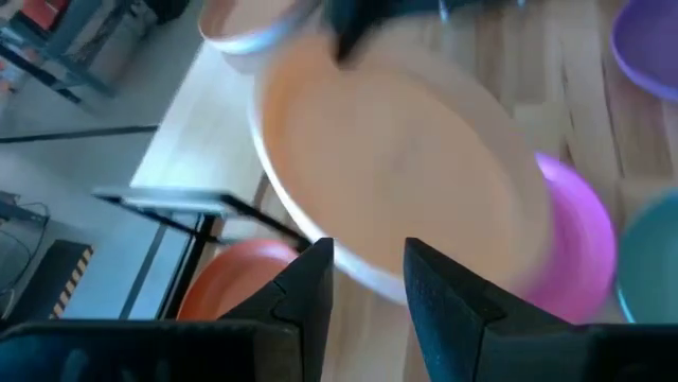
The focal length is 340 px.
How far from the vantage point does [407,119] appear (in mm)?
238

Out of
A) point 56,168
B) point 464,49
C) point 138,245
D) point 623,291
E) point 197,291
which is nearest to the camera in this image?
point 623,291

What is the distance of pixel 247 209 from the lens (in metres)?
0.29

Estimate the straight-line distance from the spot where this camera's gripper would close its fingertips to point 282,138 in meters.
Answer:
0.10

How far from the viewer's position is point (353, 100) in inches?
8.95

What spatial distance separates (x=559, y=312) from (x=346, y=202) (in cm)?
22.6

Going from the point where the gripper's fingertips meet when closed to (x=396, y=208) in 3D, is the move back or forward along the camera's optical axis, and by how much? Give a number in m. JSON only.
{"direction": "forward", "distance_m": 0.092}

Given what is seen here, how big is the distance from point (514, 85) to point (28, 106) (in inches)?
205.62

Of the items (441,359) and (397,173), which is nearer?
(441,359)

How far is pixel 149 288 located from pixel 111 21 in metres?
3.07

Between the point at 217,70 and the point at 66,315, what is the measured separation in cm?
221.6

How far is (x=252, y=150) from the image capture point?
1.107 feet

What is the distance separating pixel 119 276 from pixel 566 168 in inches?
86.48

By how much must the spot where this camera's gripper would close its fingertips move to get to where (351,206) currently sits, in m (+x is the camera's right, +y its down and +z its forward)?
(-0.005, -0.012, 0.078)

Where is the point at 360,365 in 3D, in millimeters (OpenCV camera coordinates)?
(20, 174, 346)

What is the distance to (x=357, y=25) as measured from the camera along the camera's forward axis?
215 millimetres

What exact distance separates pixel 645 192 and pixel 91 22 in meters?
4.38

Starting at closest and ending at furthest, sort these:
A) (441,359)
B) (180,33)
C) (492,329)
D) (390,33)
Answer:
(492,329)
(441,359)
(390,33)
(180,33)

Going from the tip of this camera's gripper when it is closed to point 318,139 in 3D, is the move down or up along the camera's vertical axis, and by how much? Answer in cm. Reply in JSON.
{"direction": "up", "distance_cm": 5.1}

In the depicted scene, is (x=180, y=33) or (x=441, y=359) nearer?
(x=441, y=359)

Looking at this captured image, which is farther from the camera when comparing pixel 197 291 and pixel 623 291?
pixel 197 291

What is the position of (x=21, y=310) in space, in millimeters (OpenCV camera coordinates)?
(-1964, 715, 2089)

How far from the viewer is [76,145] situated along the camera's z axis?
9.743ft

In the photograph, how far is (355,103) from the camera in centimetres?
22.7

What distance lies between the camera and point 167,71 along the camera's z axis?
2.93 m

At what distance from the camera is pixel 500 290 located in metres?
0.07

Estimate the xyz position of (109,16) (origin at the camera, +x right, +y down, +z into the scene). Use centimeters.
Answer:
(-233.8, -178.9, 342.5)
